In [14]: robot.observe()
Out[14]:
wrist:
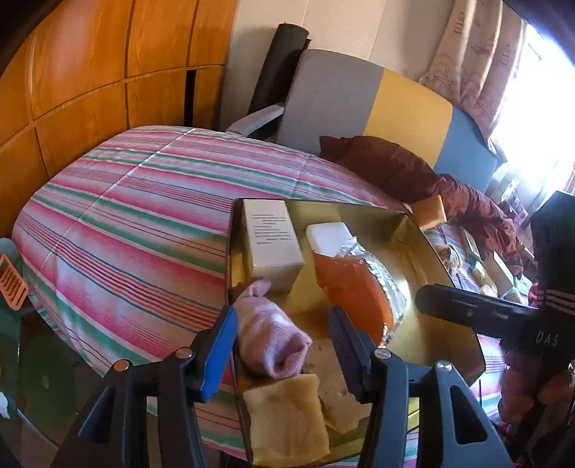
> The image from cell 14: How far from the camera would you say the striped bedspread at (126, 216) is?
~26.8 centimeters.
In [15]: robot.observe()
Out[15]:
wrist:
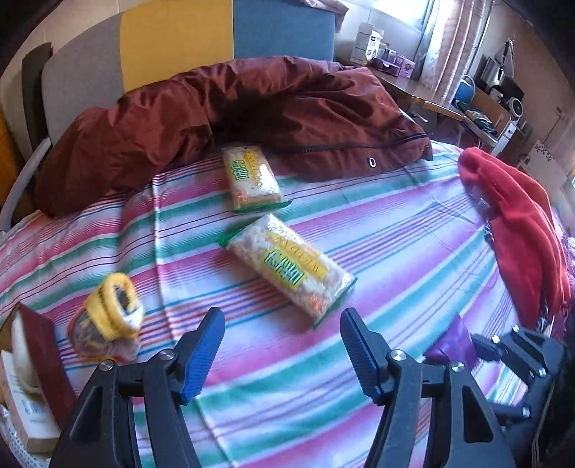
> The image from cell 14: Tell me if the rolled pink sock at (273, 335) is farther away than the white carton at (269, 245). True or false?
False.
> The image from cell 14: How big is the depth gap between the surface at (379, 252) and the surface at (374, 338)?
~14.3 centimeters.
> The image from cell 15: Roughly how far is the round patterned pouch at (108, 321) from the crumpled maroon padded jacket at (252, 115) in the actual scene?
~27.2 centimeters.
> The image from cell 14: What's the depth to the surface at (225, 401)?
~15.6 centimeters.
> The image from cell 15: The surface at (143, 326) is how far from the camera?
~14.5 centimeters.
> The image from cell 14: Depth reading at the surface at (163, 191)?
~31.8 centimeters.
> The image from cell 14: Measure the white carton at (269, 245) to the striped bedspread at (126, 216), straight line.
~23.3 centimeters.
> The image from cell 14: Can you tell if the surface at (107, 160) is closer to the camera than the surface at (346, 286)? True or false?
False.
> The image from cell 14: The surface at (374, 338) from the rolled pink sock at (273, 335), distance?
~8.9 centimeters.
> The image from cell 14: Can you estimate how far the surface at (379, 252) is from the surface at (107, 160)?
~59.0 centimeters.
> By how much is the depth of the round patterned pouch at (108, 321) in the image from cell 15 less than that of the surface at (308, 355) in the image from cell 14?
4.6 centimeters.
